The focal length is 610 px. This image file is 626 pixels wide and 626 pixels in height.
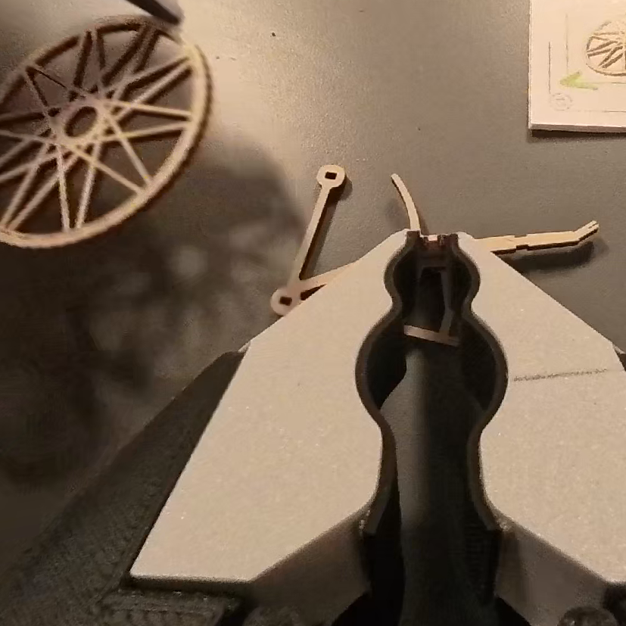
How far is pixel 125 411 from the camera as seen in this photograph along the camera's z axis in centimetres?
16.9

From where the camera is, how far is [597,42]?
16.2 cm

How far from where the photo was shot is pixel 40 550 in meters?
0.08

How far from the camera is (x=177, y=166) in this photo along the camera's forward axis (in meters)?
0.14
